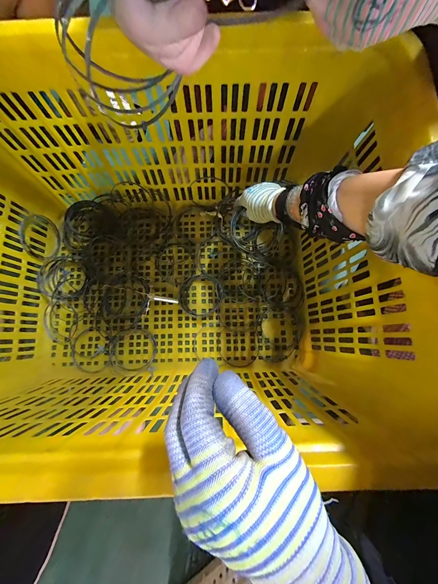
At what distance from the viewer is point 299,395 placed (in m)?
0.433

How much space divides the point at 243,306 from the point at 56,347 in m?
0.542

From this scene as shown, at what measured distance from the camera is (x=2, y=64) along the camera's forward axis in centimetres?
38.0

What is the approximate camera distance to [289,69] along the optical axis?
1.272ft

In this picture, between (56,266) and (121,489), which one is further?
(56,266)

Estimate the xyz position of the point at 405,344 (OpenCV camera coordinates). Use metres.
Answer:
(0.261, 0.073, 0.334)

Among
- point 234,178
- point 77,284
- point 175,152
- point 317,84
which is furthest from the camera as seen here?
point 77,284

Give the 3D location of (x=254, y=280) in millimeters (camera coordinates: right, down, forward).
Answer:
(102, -33, 679)

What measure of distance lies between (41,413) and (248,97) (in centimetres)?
66.6

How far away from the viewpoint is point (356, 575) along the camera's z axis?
141 millimetres

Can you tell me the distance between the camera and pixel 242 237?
689 millimetres

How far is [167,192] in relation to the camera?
0.679 metres

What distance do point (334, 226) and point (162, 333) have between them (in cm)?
50.4

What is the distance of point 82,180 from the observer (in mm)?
639

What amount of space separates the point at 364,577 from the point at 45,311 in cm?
79.6

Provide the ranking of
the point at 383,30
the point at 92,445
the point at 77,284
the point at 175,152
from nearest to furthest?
the point at 383,30 < the point at 92,445 < the point at 175,152 < the point at 77,284

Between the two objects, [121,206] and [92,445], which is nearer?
[92,445]

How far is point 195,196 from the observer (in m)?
0.700

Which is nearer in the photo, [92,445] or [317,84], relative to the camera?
[92,445]

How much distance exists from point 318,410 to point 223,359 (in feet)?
1.039

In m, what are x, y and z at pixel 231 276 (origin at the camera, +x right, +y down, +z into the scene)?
(0.036, -0.045, 0.686)

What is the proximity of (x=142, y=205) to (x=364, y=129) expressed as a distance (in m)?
0.566

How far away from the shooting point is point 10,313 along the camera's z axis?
0.595 m
